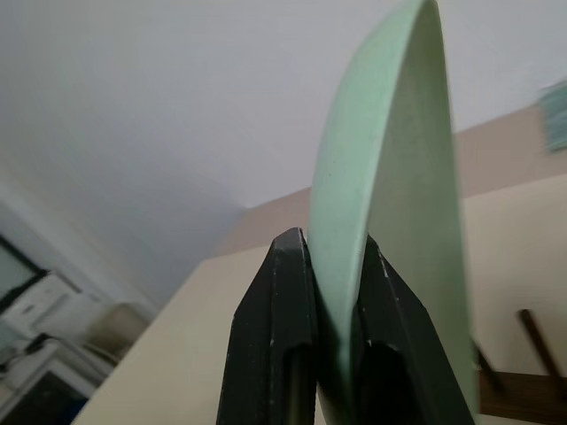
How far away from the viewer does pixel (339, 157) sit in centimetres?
6.8cm.

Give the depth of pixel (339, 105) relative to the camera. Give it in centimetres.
7.5cm.

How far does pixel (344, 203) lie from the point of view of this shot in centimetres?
6.6cm.

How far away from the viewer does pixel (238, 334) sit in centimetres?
6.1cm.

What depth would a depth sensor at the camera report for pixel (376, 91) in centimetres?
6.5cm.

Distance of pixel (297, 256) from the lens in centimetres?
7.1cm.

